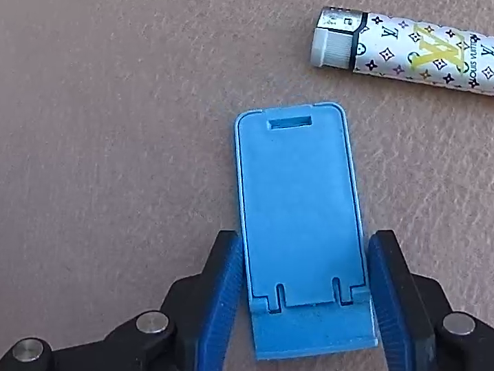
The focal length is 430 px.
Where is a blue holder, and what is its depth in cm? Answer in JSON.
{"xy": [296, 176], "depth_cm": 12.9}
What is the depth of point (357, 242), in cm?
12.2
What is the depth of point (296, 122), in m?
0.14
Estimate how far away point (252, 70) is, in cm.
14.8
